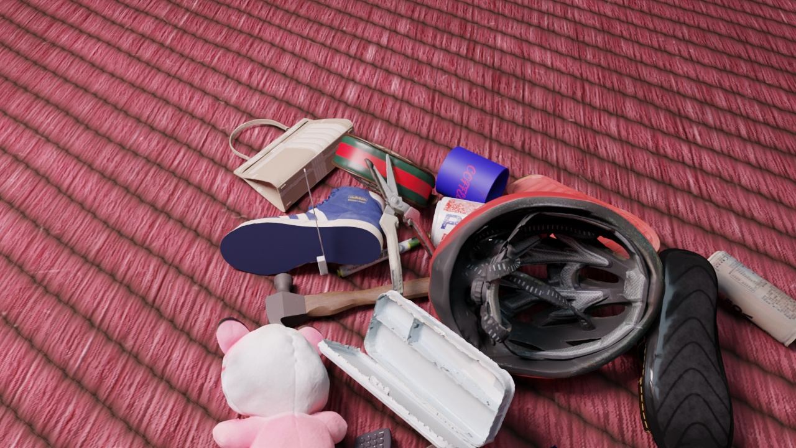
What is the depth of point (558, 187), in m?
0.798
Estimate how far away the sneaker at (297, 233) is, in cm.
81.4
